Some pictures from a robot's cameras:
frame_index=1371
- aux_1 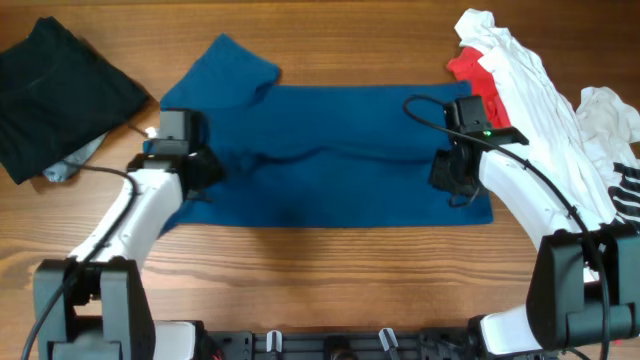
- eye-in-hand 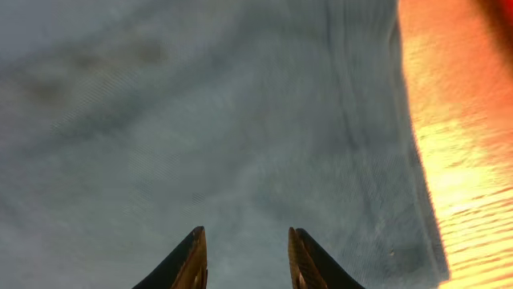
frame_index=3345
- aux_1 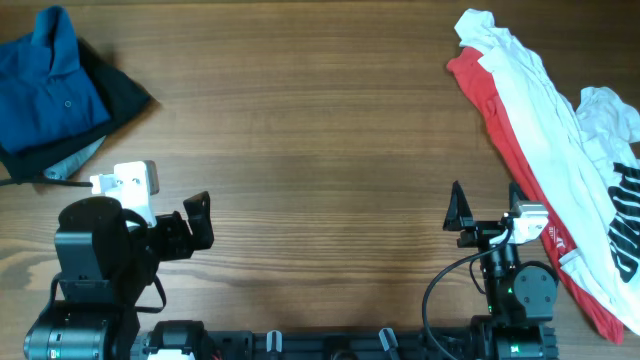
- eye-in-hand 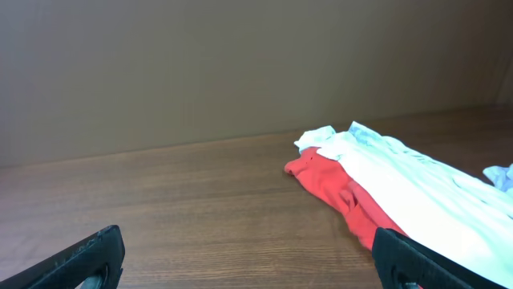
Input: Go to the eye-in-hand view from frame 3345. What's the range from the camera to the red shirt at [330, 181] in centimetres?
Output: 39.7
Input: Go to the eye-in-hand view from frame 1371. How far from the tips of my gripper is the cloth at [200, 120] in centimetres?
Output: 5.9
